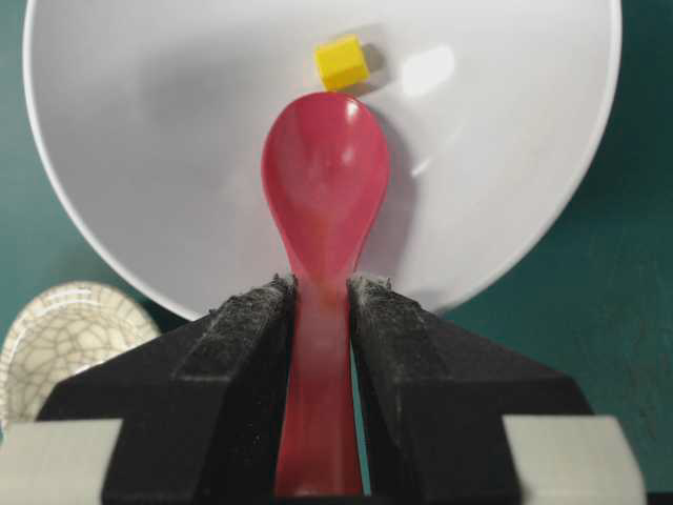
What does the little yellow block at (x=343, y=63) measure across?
Maybe 1.5 cm.
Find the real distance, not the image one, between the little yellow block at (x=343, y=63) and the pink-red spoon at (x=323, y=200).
They're about 5.0 cm apart.
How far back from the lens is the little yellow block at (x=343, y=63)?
Its depth is about 21.1 cm.
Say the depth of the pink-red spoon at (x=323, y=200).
Maybe 18.9 cm.
